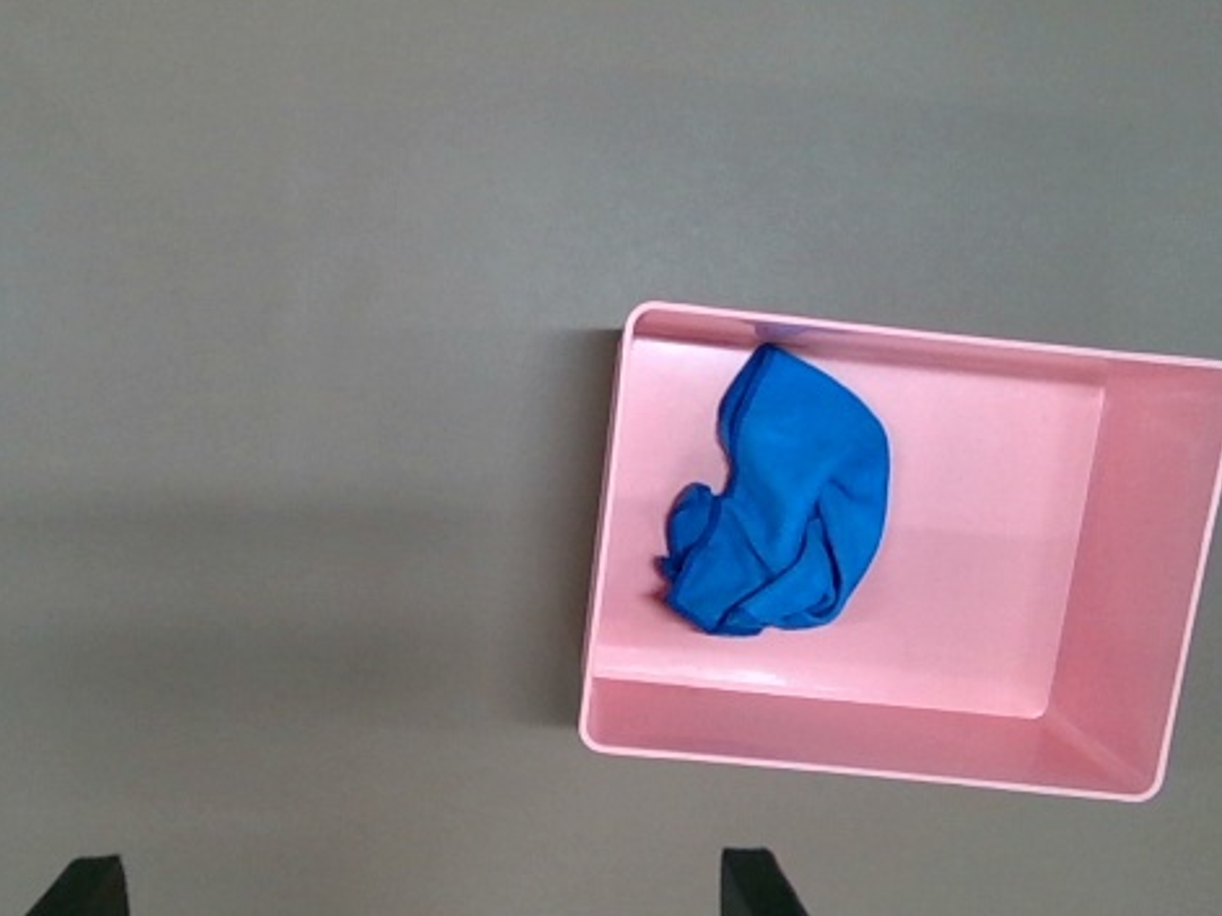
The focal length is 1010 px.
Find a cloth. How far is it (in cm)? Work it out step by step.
Location: (771, 551)
Opposite edges: (725, 634), (841, 385)
Size in the image = √((841 - 725)² + (634 - 385)²) = 275 px
Actual size ≈ 16.6 cm
Depth = focal length × actual size / size in the image = 1010 × 16.6 / 275 = 61.0 cm
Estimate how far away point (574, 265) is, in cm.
60.8
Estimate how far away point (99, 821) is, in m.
0.661
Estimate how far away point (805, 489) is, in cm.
59.1
